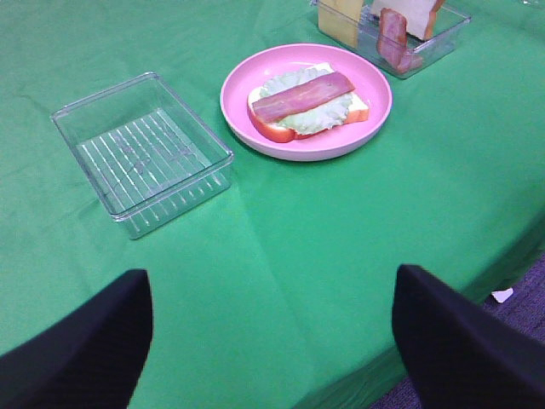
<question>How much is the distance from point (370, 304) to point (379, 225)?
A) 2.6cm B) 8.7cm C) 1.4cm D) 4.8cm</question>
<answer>B) 8.7cm</answer>
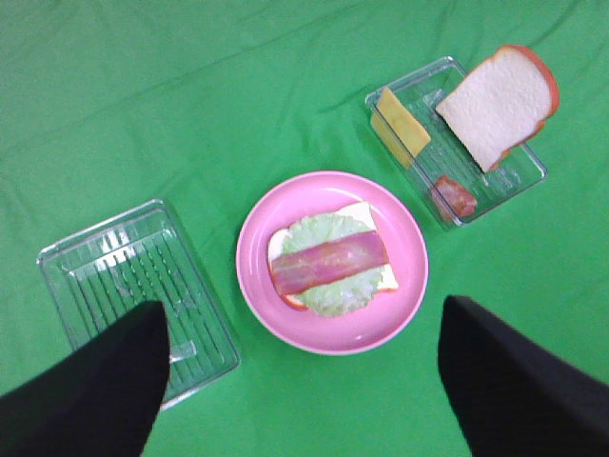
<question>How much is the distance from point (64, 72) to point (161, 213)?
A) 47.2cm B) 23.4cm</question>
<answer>B) 23.4cm</answer>
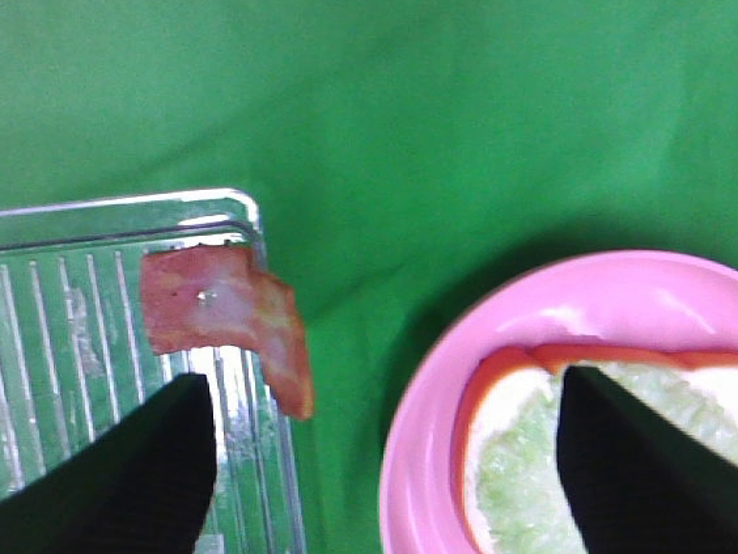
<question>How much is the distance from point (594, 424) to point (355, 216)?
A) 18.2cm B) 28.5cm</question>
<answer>A) 18.2cm</answer>
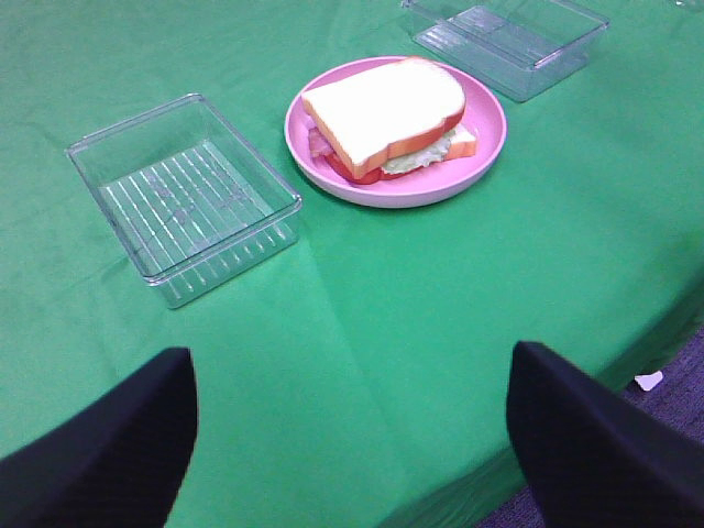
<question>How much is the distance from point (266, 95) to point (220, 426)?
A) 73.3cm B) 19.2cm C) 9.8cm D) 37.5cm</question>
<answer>D) 37.5cm</answer>
